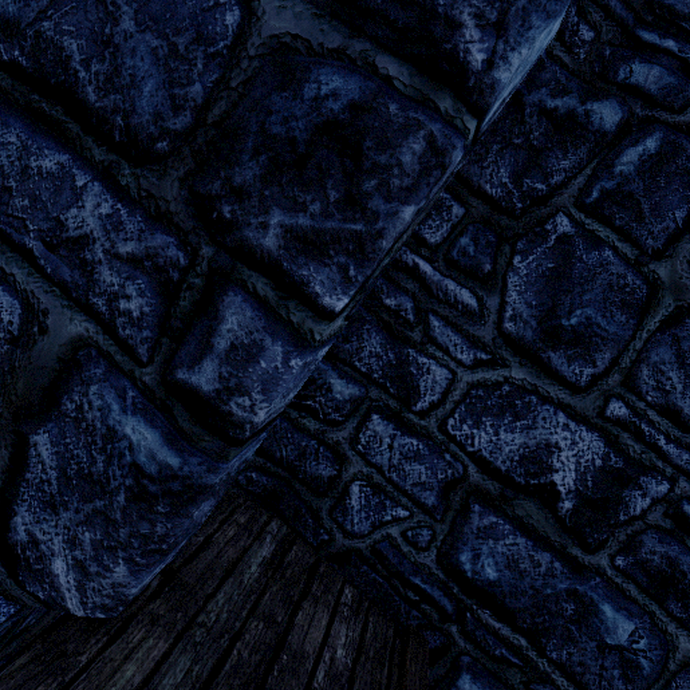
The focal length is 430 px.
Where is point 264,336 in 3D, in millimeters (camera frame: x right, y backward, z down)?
(-229, -1192, -27)

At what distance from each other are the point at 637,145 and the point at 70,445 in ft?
9.91

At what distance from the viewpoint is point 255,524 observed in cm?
258

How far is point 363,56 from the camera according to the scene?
1053 mm

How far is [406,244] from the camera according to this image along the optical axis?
254 cm

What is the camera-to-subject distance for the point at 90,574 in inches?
54.1

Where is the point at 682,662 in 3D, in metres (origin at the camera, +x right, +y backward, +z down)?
(1.80, -2.58, 1.69)

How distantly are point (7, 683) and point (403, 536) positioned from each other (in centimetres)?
205

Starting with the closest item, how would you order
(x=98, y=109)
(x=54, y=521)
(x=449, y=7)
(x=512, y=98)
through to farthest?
(x=449, y=7) → (x=98, y=109) → (x=54, y=521) → (x=512, y=98)

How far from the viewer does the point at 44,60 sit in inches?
48.8

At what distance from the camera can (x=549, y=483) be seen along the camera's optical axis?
2626 mm

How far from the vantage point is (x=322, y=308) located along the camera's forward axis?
120 cm

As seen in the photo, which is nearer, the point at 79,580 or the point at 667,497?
the point at 79,580

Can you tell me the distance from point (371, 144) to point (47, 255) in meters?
1.07

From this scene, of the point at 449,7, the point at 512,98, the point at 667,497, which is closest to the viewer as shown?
the point at 449,7

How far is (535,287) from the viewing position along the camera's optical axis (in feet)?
8.33

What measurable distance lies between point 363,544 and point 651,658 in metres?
1.63

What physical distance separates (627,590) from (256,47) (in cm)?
318

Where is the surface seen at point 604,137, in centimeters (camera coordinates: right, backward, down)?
(143, -240, -116)

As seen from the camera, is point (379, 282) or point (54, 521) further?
point (379, 282)

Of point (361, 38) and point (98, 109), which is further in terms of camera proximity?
point (98, 109)

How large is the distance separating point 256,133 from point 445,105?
502 millimetres

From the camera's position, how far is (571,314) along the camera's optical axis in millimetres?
2516
